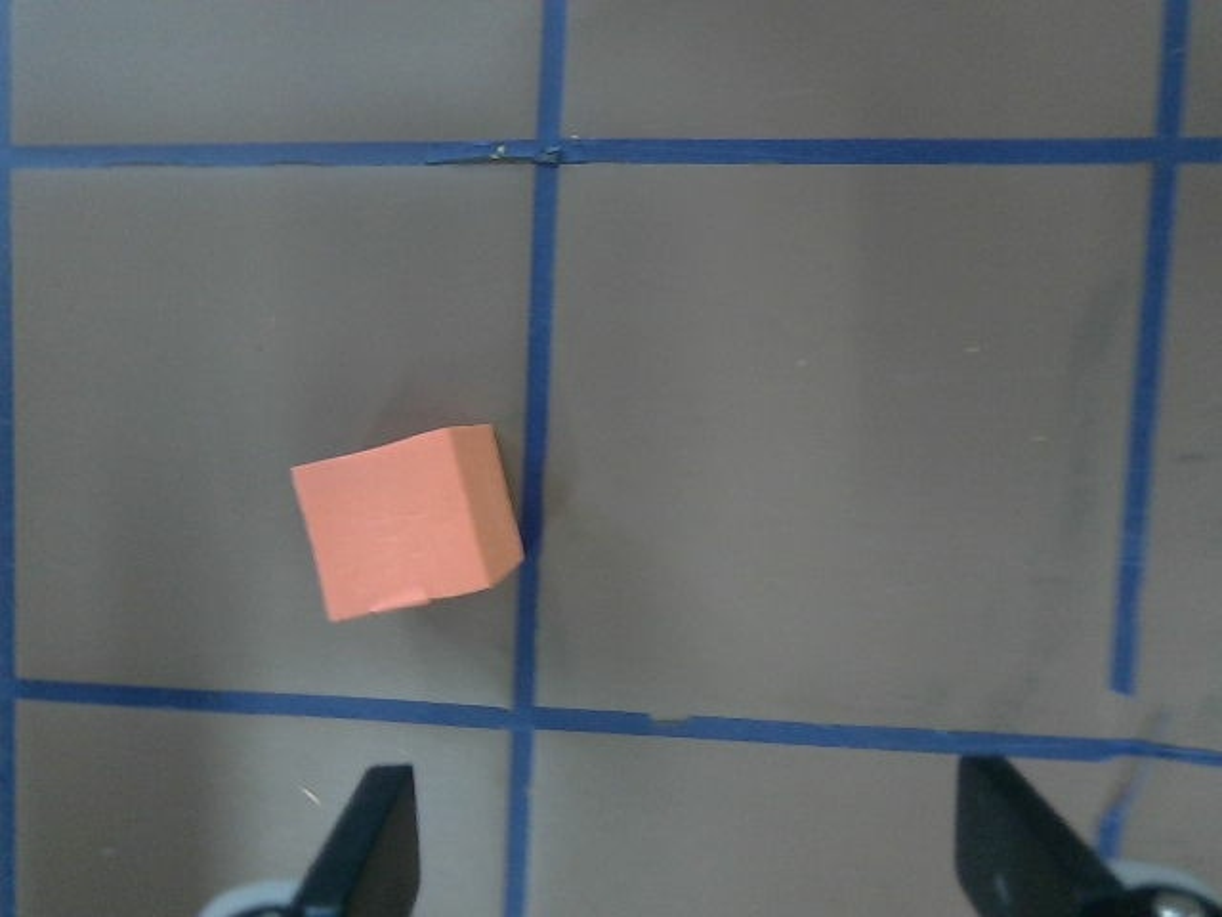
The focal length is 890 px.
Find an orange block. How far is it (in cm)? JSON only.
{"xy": [409, 516], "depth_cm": 31.7}
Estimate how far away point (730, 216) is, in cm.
35.9
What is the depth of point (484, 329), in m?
0.37
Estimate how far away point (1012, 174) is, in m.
0.35
